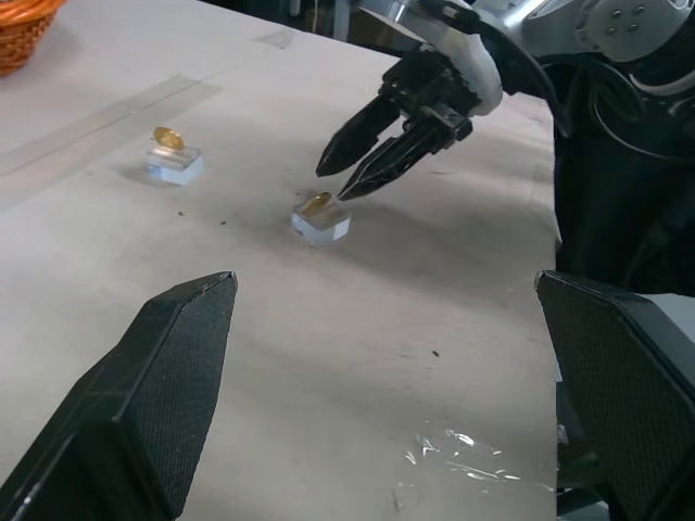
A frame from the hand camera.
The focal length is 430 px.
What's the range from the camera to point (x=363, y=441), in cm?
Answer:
19.2 centimeters
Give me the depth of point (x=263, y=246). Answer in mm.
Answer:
278 millimeters
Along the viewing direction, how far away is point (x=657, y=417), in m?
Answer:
0.062 meters
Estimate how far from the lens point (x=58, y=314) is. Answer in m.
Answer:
0.211 meters
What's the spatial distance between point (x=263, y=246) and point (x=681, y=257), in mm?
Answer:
629 millimeters
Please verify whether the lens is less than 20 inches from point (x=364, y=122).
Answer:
yes
